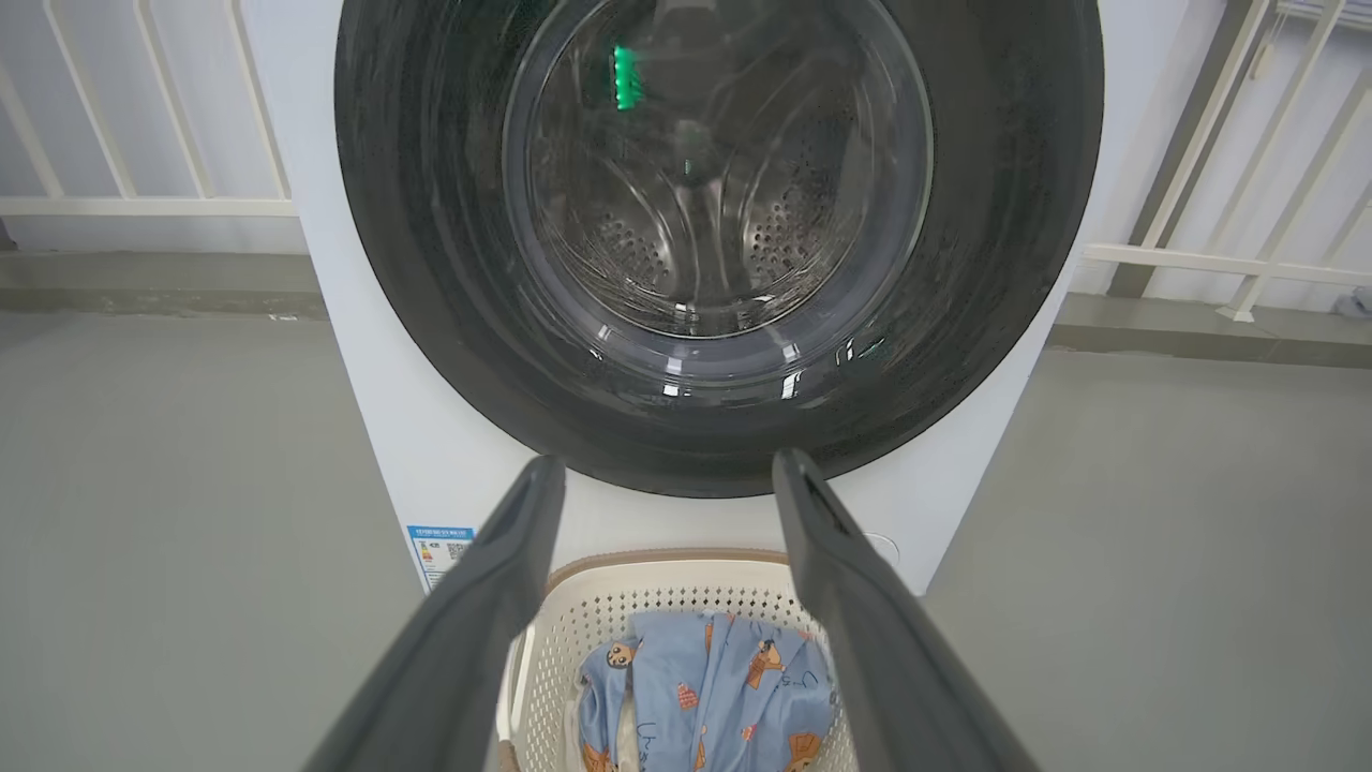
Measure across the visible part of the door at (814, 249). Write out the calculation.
Physical size: about 47.1 cm
Endpoints: (366, 249), (1070, 249)
Apparent size = 1070 - 366 = 704 px
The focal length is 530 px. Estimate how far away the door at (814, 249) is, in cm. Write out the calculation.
Depth = focal length * physical size / apparent size = 530 * 47.1 / 704 = 35.5 cm
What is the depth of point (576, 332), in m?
0.426
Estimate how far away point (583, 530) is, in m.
0.526
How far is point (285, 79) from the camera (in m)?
0.313
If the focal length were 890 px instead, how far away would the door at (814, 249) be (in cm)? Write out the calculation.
Depth = focal length * physical size / apparent size = 890 * 47.1 / 704 = 59.5 cm
